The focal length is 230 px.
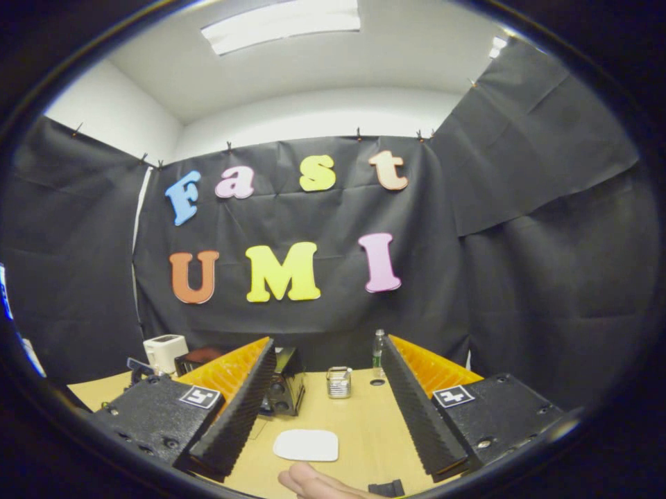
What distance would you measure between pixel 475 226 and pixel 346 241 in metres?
0.66

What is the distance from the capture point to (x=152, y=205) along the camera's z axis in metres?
1.20

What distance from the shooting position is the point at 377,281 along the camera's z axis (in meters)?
1.01

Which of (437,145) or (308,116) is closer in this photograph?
(437,145)

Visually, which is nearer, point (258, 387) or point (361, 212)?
point (258, 387)

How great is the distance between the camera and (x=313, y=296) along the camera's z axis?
1035mm

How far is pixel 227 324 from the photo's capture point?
0.97m

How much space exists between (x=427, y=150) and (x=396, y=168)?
29.9cm

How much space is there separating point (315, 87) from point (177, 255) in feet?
8.62

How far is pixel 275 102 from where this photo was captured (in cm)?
199.2

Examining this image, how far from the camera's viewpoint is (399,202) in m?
1.15

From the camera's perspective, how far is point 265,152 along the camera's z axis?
1308 mm

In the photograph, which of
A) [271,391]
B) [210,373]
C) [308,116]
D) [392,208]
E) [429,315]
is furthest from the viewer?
[308,116]

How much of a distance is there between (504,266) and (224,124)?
2.79 m

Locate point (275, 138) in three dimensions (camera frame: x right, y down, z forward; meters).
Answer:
(-0.422, -0.936, 1.434)

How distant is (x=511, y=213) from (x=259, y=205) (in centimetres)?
125.5

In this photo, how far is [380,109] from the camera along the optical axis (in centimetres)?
179.5

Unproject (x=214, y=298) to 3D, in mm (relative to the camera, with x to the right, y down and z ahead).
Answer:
(-612, 286, 1018)

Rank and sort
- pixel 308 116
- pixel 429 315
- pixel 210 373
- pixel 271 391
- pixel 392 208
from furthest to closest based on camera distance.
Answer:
pixel 308 116, pixel 392 208, pixel 429 315, pixel 271 391, pixel 210 373

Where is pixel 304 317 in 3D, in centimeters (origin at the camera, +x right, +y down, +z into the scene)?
(-13.4, 36.3, 99.8)

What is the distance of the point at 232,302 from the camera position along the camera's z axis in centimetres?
101.4

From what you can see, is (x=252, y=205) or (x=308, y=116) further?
(x=308, y=116)

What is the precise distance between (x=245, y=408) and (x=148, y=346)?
1.01 m
